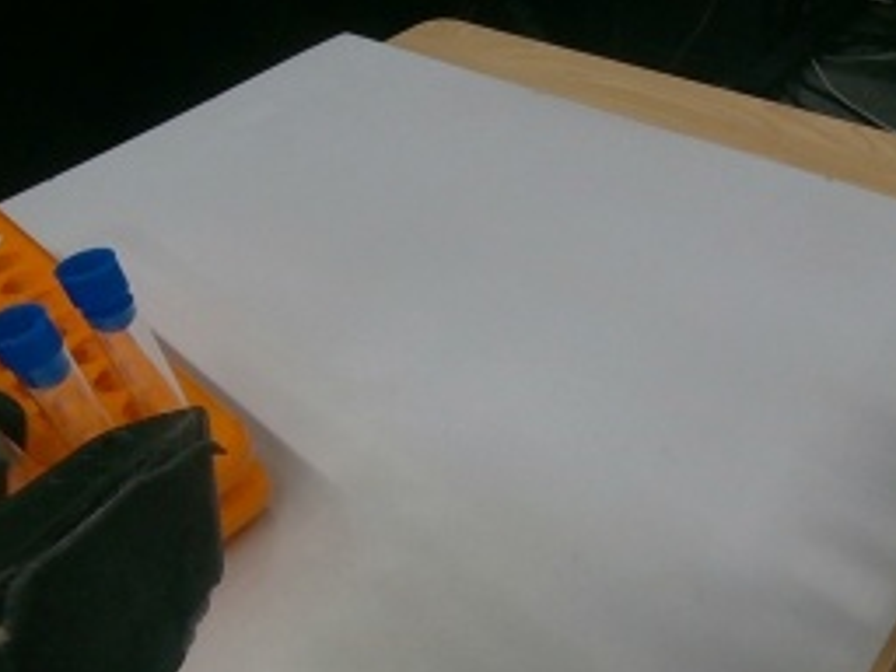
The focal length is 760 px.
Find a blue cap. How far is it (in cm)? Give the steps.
Location: (92, 274)
Edge pixels: (81, 254), (118, 329)
Apparent size = √((118 - 81)² + (329 - 254)²) = 84 px
Actual size ≈ 2.2 cm
Depth = focal length × actual size / apparent size = 760 × 2.2 / 84 = 19.9 cm
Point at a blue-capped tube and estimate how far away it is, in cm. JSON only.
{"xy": [19, 334], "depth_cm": 19.2}
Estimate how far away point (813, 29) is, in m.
1.745
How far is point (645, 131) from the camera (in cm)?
45.0
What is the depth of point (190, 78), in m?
0.962
